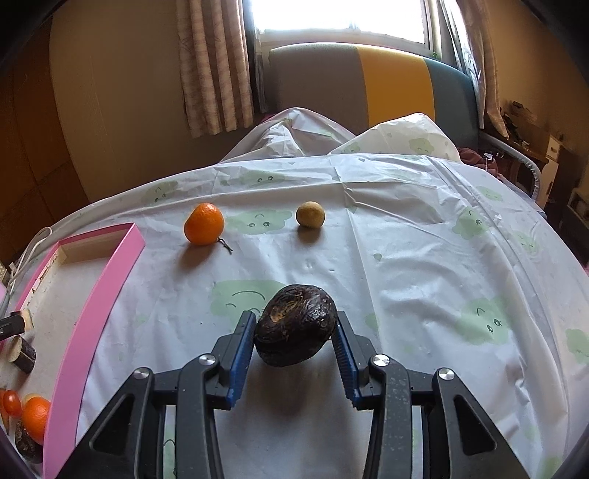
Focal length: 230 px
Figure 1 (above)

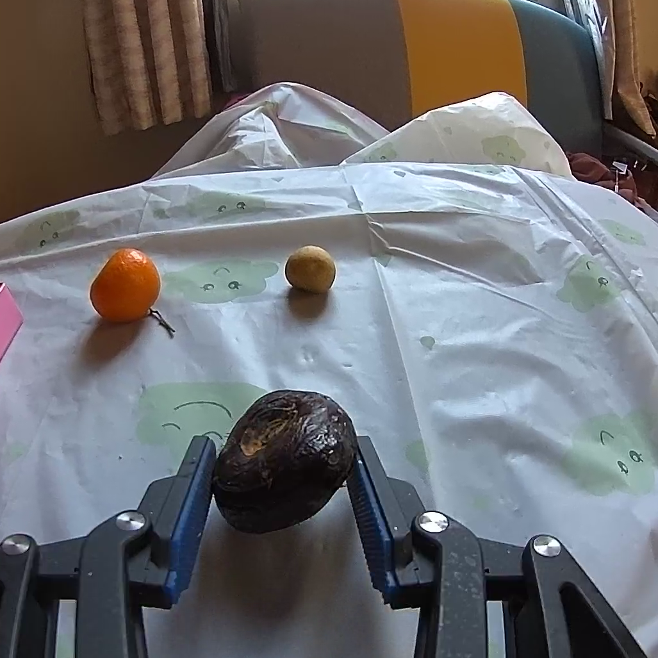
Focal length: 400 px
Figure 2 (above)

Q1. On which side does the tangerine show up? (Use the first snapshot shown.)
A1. left

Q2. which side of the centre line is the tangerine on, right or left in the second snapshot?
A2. left

